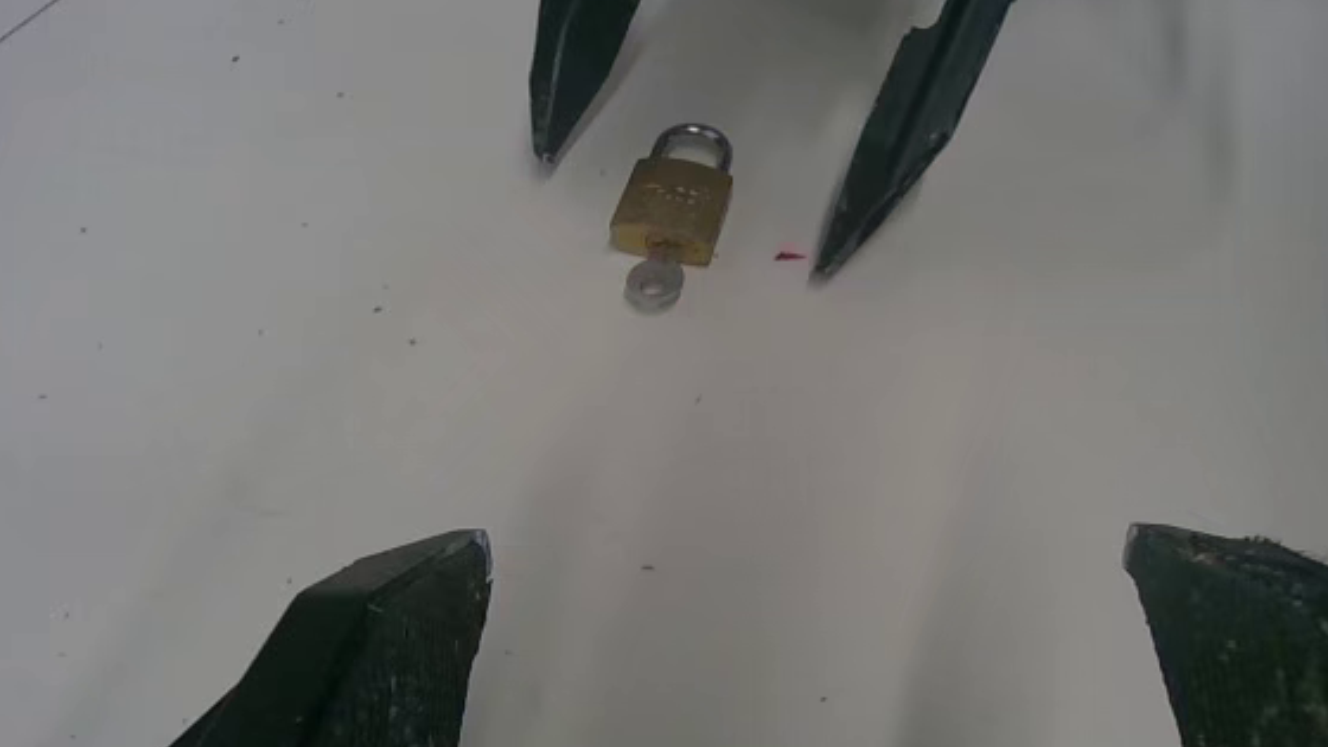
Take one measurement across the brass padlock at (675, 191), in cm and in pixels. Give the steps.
Physical size ≈ 2.2 cm
Endpoints: (631, 177), (726, 208)
Apparent size = √((726 - 631)² + (208 - 177)²) = 100 px
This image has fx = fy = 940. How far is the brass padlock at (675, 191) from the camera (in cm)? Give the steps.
Distance = focal length × physical size / apparent size = 940 × 2.2 / 100 = 20.7 cm
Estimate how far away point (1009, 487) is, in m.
0.180
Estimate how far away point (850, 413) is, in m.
0.188
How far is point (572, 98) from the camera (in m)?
0.216
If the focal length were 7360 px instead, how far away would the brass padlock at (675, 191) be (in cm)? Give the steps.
Distance = focal length × physical size / apparent size = 7360 × 2.2 / 100 = 161.9 cm
